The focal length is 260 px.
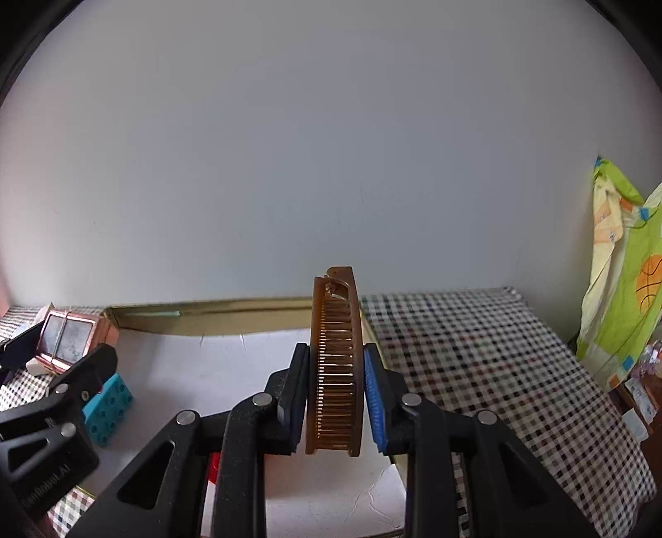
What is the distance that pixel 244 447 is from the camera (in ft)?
0.18

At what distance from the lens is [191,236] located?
26.4 cm

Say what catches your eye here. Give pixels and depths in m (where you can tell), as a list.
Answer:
- picture box [68,337]
- checked tablecloth [496,364]: 0.214 m
- brown hair clip [335,364]: 0.112 m
- green patterned cloth [621,282]

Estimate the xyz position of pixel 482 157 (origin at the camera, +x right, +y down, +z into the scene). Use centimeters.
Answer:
(18.7, -16.0, 25.0)

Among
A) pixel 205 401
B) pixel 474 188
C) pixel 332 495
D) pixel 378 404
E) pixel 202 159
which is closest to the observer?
pixel 378 404

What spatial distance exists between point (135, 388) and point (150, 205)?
0.672 ft

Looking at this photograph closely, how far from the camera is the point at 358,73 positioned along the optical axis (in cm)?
19.5

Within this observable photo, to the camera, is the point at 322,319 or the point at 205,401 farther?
the point at 205,401

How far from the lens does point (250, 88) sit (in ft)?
0.63

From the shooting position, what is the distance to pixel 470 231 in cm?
30.0

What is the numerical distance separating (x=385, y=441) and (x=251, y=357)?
17.9cm

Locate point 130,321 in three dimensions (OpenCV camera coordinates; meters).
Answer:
(-0.223, 0.041, 0.214)

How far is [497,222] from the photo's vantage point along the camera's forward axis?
297mm

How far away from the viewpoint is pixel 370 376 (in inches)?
3.89

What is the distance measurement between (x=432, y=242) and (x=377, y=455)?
0.823 feet

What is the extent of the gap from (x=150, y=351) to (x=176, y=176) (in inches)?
7.51

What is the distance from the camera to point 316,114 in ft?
0.71

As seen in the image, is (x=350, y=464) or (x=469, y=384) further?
(x=469, y=384)
